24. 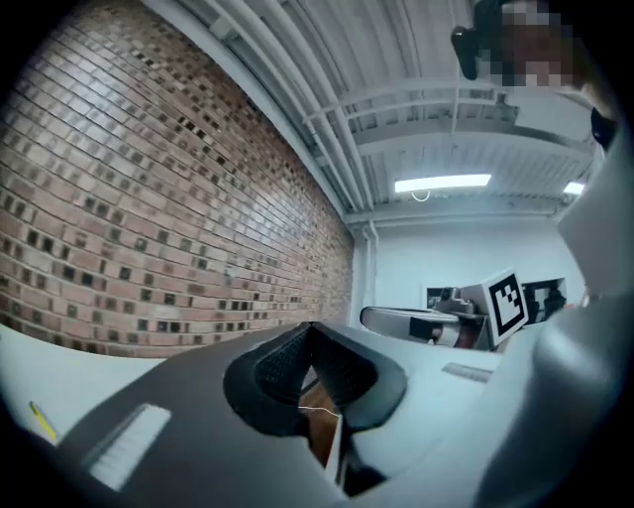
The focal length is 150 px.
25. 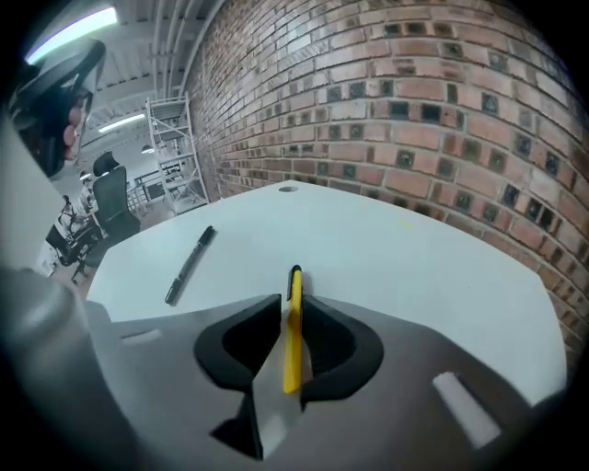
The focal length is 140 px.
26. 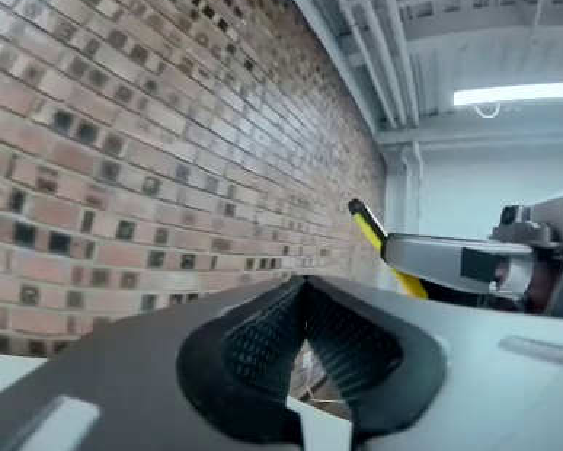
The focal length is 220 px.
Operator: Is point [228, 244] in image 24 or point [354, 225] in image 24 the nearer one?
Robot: point [228, 244] in image 24
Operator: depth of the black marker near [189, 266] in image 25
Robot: ~5.7 inches
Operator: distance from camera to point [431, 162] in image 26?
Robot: ~100.8 inches
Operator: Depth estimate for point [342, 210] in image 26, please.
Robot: ~62.5 inches
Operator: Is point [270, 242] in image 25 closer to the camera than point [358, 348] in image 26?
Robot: no
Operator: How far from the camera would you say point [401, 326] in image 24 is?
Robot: ~5.4 inches
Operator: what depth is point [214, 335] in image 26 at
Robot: ~2.6 inches
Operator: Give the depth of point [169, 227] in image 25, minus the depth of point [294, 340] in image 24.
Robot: 6.2 inches
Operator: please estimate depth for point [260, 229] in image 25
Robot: ~8.7 inches
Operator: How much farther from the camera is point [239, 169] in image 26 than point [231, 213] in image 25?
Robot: 19.0 inches
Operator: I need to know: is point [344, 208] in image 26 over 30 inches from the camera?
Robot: yes
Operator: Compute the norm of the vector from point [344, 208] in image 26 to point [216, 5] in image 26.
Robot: ~57.0 inches
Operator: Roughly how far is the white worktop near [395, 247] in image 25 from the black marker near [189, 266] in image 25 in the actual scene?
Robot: ~10.6 inches
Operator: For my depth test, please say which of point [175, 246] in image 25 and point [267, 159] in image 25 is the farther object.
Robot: point [267, 159] in image 25
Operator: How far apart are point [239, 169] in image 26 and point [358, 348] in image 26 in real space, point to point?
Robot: ~29.4 inches
